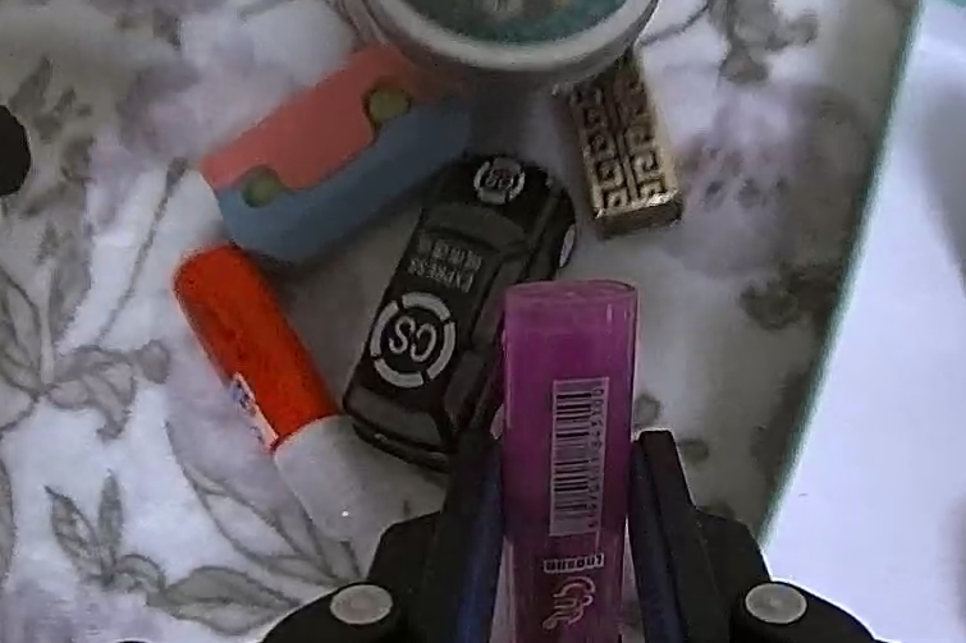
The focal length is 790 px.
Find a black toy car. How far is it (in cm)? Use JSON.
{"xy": [495, 221], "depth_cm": 17.1}
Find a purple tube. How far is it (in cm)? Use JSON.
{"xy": [567, 338], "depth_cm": 10.7}
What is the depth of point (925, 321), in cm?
16.6
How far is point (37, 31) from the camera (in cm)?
23.7
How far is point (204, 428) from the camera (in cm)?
18.1
